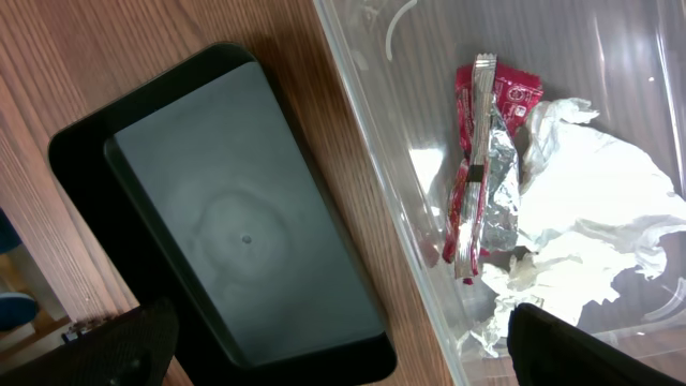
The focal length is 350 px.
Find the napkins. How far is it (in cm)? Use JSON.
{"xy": [600, 224], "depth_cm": 22.4}
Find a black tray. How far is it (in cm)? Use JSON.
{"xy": [237, 224], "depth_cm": 29.6}
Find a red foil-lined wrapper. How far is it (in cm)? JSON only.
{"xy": [478, 161], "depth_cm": 19.2}
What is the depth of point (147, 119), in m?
0.28
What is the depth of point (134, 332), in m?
0.08
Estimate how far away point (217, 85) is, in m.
0.26
